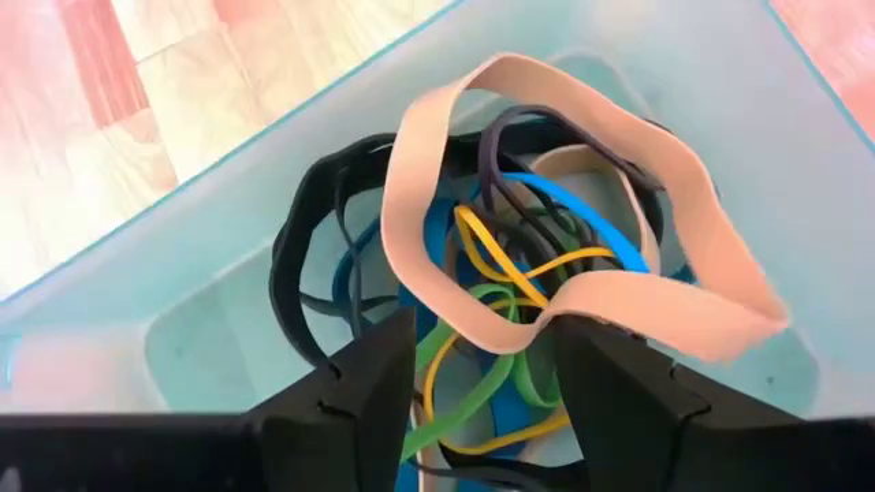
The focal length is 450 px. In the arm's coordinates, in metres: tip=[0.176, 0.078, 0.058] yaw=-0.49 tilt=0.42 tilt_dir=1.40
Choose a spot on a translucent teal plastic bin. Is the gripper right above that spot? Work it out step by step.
Translucent teal plastic bin: at (144, 327)
Going straight down, the gripper lands at: (487, 319)
Offset right in the image ≈ -0.151 m
Offset up in the image ≈ -0.014 m
Image right, in the arm's axes = (cos(yaw), sin(yaw)) = (cos(-0.49), sin(-0.49)) = (0.882, -0.471)
Image up, in the arm's axes = (-sin(yaw), cos(yaw)) = (0.471, 0.882)
Move = offset right × image right + offset up × image up = -0.151 × (0.882, -0.471) + (-0.014) × (0.471, 0.882) = (-0.140, 0.059) m
Goal = tip + move = (0.176, 0.078) + (-0.140, 0.059) = (0.036, 0.137) m
Distance to move = √((-0.140)² + 0.059²) = 0.152 m
Lined up (within 0.02 m)? 0.152 ≥ 0.02, so no
